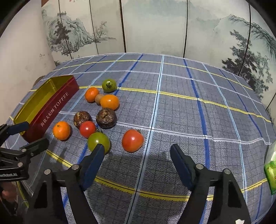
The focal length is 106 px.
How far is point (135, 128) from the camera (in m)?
0.191
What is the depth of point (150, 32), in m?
0.615
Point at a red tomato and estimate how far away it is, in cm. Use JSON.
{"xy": [133, 140], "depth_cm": 14.7}
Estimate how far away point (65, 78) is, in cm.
27.7
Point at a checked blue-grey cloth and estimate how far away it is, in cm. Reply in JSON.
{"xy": [181, 112], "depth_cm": 21.0}
